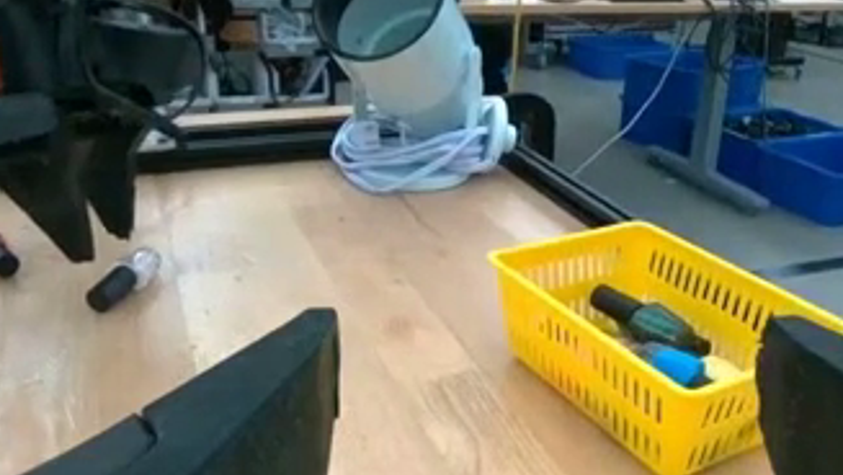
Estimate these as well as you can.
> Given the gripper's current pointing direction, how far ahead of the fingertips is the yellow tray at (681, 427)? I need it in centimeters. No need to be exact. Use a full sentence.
For the fingertips to be even with the yellow tray at (681, 427), the arm must advance 19cm.
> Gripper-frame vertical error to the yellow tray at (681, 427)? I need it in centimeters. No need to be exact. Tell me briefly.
Move 15cm down.
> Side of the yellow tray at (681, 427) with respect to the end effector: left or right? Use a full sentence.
To center on the yellow tray at (681, 427), the arm must translate right.
